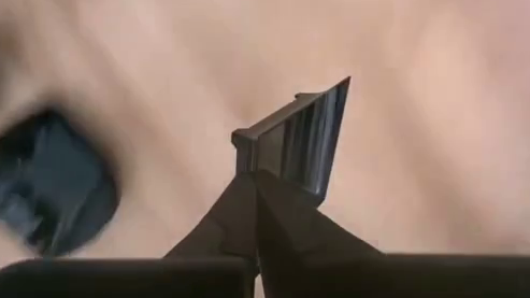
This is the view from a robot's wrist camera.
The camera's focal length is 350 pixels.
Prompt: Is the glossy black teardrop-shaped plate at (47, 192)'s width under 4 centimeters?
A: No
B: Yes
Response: A

